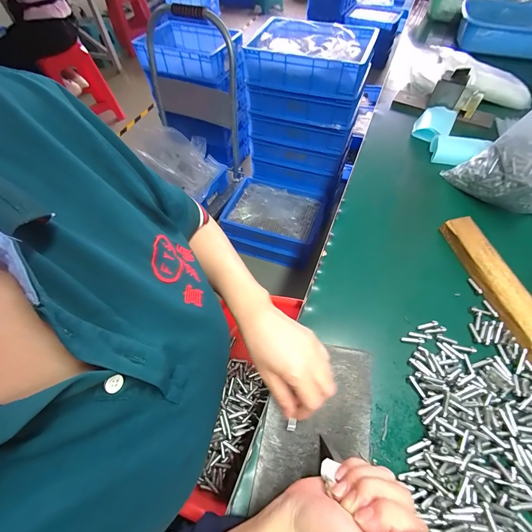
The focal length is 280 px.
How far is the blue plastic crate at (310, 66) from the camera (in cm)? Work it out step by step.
Opposite edges: (243, 50), (370, 65)
Real size ≈ 44.7 cm
Size in the image = √((370 - 243)² + (65 - 50)²) = 128 px
Depth = focal length · real size / size in the image = 280 · 44.7 / 128 = 97.8 cm
